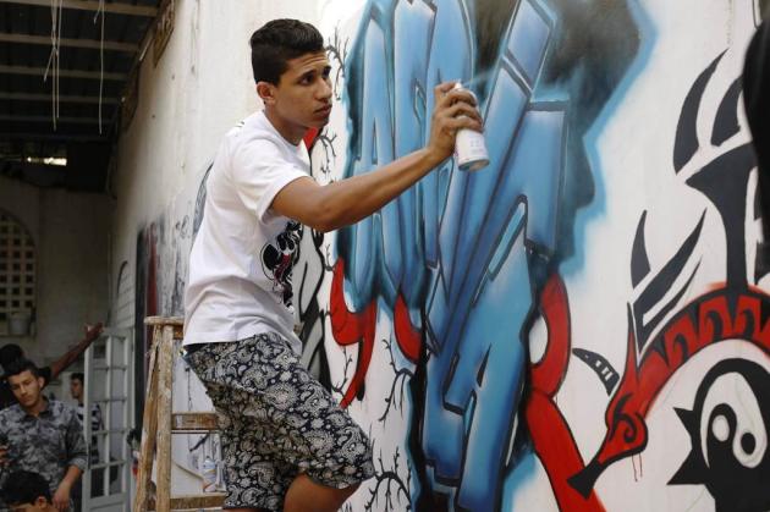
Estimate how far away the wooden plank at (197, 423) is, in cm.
388.9
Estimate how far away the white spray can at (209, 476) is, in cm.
547.7
